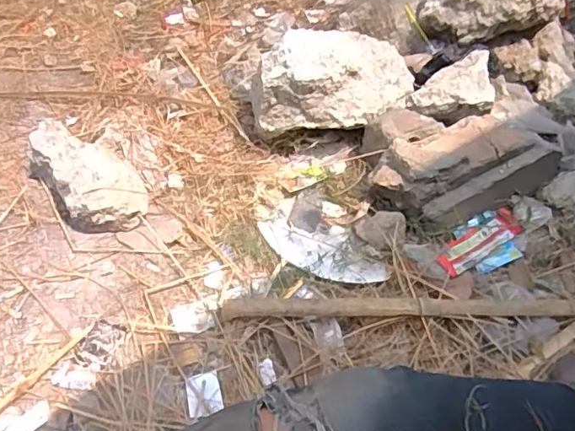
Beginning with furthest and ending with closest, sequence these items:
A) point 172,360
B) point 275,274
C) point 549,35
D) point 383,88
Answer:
point 549,35 > point 383,88 > point 275,274 > point 172,360

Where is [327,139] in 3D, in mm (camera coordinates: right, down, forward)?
(88, -174, 1194)

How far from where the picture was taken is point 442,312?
3.004 ft

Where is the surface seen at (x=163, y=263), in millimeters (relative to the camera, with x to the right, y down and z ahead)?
(-249, 95, 1021)

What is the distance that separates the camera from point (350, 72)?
113.0 centimetres

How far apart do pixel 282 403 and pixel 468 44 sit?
1049 mm

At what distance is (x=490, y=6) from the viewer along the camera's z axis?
122.9cm

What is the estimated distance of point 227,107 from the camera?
4.314ft

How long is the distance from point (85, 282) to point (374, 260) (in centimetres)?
56.0

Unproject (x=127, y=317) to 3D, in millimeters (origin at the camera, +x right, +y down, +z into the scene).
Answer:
(-297, 188, 942)

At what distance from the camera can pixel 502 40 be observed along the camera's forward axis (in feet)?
4.28

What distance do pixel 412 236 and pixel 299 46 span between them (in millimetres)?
453

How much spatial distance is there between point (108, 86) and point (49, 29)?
31.7 cm

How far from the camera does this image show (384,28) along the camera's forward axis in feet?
4.46

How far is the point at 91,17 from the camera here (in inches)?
57.59

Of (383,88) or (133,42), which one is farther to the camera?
(133,42)

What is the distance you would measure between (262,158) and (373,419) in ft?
2.47

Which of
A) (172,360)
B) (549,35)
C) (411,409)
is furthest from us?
(549,35)

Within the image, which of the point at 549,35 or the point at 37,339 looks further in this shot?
the point at 549,35

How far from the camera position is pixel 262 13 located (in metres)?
1.54

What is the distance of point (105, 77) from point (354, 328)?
0.90 metres

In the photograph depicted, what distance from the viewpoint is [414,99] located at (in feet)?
3.85
